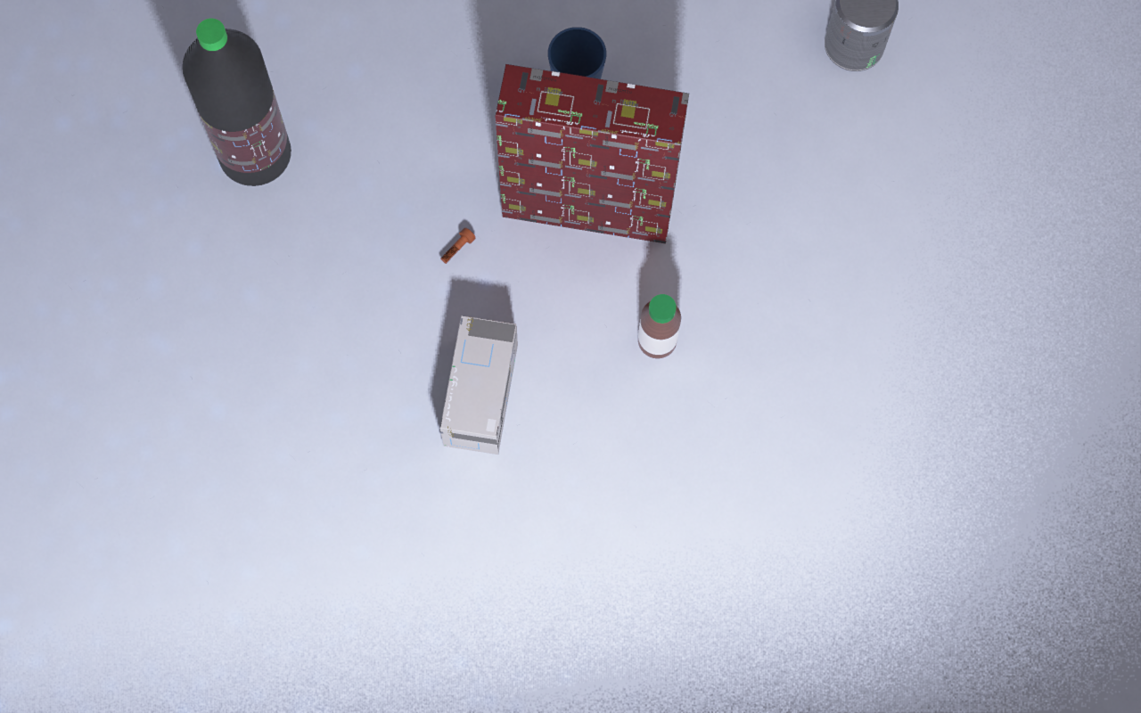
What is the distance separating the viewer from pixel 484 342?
7.078ft

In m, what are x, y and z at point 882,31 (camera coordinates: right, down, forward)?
(0.365, -0.381, 2.255)

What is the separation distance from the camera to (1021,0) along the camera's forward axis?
2.381 metres

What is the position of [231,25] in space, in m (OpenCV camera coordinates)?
(-0.417, -0.407, 2.363)

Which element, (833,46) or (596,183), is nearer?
(596,183)

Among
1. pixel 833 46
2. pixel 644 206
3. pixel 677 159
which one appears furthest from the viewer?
pixel 833 46

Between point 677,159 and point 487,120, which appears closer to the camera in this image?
point 677,159

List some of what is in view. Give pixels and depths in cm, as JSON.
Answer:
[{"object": "bottle", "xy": [236, 103], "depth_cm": 208.8}]

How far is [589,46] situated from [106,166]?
0.596 m

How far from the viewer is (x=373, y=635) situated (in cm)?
213.2

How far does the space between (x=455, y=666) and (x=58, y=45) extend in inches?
35.75

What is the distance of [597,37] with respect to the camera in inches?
88.05

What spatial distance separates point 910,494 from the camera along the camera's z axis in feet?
7.174

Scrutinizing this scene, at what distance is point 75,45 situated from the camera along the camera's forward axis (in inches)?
92.62

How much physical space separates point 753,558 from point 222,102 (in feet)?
2.538

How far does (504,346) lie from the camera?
2.156 meters

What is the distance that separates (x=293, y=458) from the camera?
219.4 cm

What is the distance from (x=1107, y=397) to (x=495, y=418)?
71.1 cm
